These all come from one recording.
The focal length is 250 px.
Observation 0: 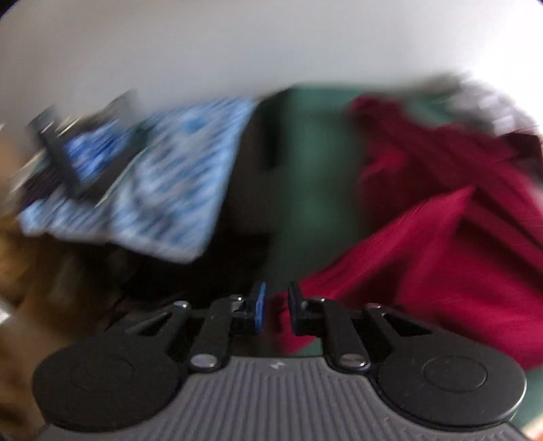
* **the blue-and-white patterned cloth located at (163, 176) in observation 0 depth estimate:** 0.417 meters
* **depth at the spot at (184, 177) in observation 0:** 0.414 meters
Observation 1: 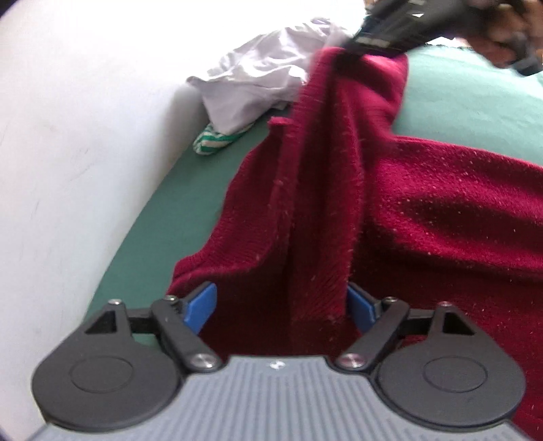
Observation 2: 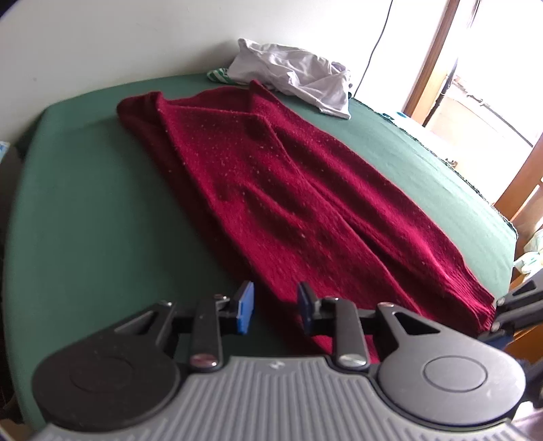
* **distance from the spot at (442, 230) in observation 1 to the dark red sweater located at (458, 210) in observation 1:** 0.024 meters
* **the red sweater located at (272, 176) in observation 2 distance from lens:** 0.260 meters
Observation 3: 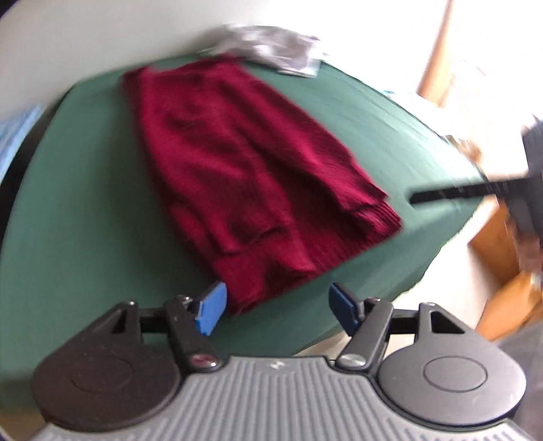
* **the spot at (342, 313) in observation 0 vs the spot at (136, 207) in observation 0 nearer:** the spot at (342, 313) in observation 0
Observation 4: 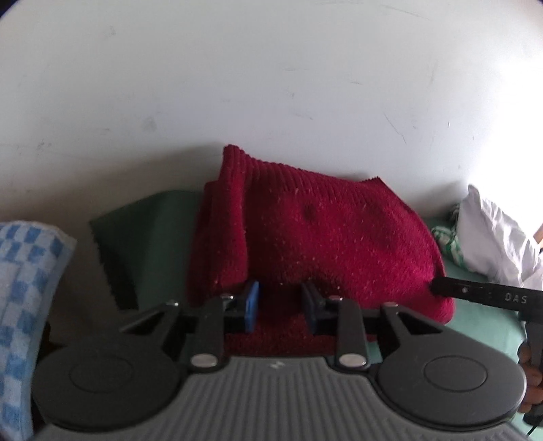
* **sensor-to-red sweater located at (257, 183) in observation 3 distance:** 0.237 meters
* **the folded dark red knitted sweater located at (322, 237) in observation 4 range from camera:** 0.190 meters
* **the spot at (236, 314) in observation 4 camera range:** 0.089 meters
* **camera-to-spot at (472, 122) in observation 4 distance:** 0.266 meters
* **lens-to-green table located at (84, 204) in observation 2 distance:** 0.205 meters
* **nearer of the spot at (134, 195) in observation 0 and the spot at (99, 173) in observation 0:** the spot at (134, 195) in observation 0
